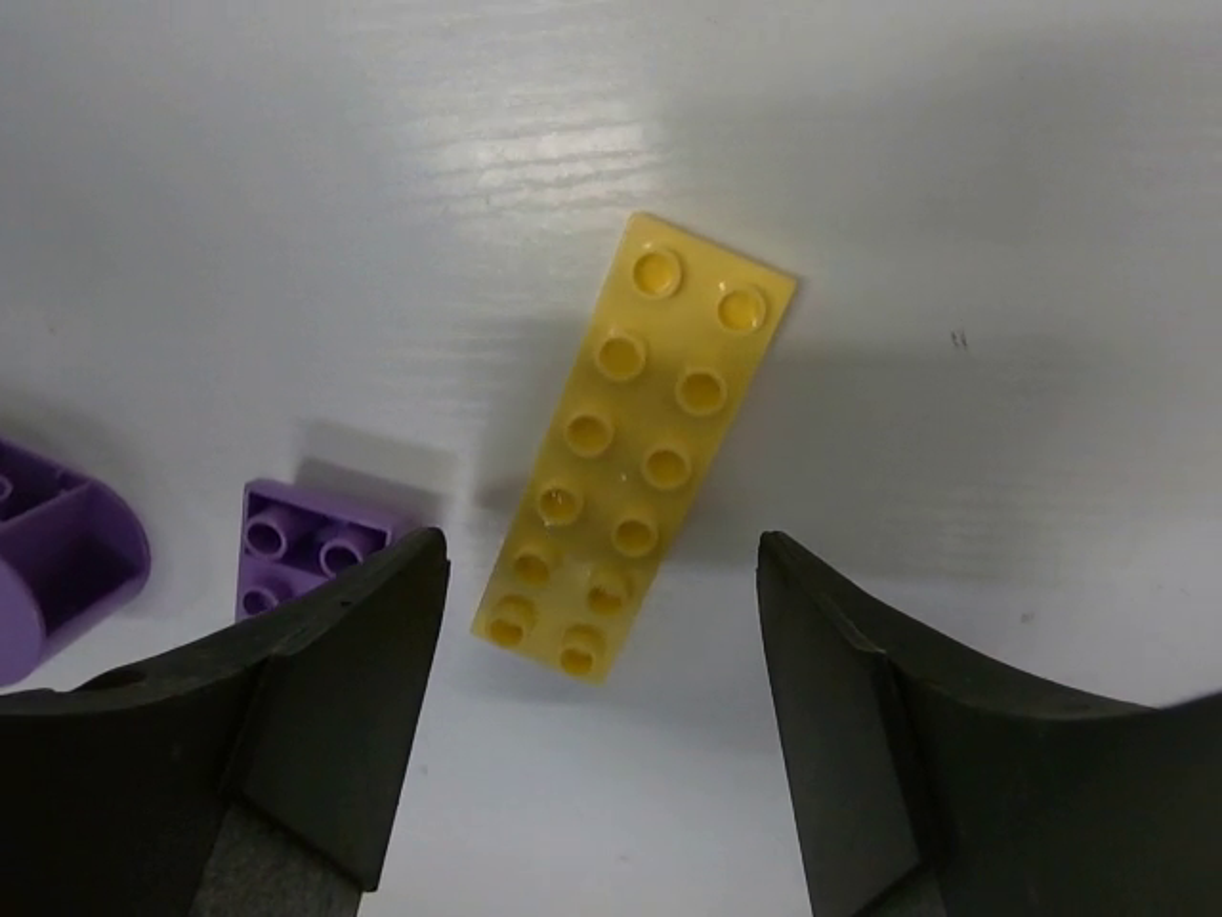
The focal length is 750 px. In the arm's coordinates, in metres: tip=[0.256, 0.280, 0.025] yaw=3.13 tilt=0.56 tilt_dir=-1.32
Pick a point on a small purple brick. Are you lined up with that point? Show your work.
Small purple brick: pixel (316, 549)
Spot straight below the gripper: (601, 543)
Offset right in the image ≈ -0.057 m
Offset up in the image ≈ -0.001 m
Image right, in the arm's axes = (cos(yaw), sin(yaw)) = (cos(3.13), sin(3.13)) = (-1.000, 0.012)
Image up, in the arm's axes = (-sin(yaw), cos(yaw)) = (-0.012, -1.000)
Move = offset right × image right + offset up × image up = -0.057 × (-1.000, 0.012) + (-0.001) × (-0.012, -1.000) = (0.057, 0.000) m
Goal = tip + move = (0.256, 0.280) + (0.057, 0.000) = (0.313, 0.280) m
Distance to move = √(0.057² + 0.000²) = 0.057 m
Lined up (within 0.02 m)? 0.057 ≥ 0.02, so no
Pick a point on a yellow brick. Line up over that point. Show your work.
Yellow brick: pixel (634, 442)
Spot straight below the gripper: (601, 543)
Offset right in the image ≈ 0.006 m
Offset up in the image ≈ 0.022 m
Image right, in the arm's axes = (cos(yaw), sin(yaw)) = (cos(3.13), sin(3.13)) = (-1.000, 0.012)
Image up, in the arm's axes = (-sin(yaw), cos(yaw)) = (-0.012, -1.000)
Move = offset right × image right + offset up × image up = 0.006 × (-1.000, 0.012) + 0.022 × (-0.012, -1.000) = (-0.006, -0.022) m
Goal = tip + move = (0.256, 0.280) + (-0.006, -0.022) = (0.250, 0.258) m
Distance to move = √((-0.006)² + (-0.022)²) = 0.023 m
Lined up before moving (within 0.02 m)? 0.023 ≥ 0.02, so no
